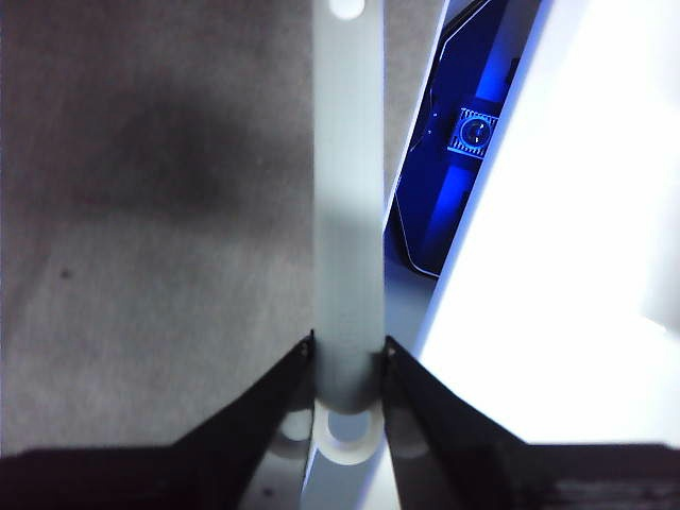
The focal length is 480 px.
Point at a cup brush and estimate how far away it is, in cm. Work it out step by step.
Position in the image: (350, 213)
Endpoints: (313, 231), (381, 231)
Apparent span = 381 - 313 = 68 px
Physical span ~ 1.7 cm
Distance = focal length * physical span / apparent span = 480 * 1.7 / 68 = 12.0 cm
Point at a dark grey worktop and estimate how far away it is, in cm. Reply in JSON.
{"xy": [139, 213], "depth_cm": 24.8}
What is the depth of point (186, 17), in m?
0.227
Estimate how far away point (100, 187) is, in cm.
24.6
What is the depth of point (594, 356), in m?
0.254
